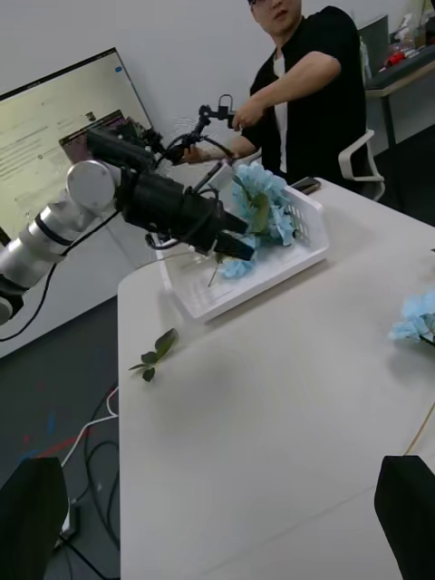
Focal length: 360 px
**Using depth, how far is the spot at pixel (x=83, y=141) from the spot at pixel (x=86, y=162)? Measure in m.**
1.67 meters

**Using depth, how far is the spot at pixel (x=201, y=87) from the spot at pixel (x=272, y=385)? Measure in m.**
2.16 meters

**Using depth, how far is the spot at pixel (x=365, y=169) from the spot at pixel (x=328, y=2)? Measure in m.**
1.36 meters

